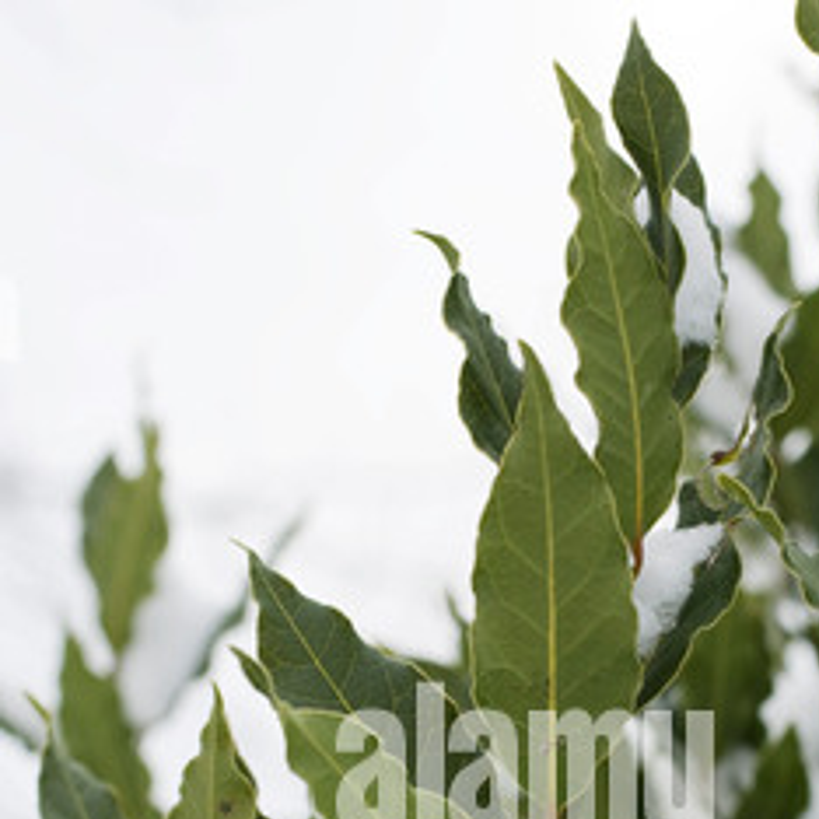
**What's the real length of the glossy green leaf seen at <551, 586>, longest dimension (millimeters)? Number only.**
79

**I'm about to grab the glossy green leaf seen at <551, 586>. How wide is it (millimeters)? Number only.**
28

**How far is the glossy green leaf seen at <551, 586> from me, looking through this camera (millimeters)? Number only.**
494

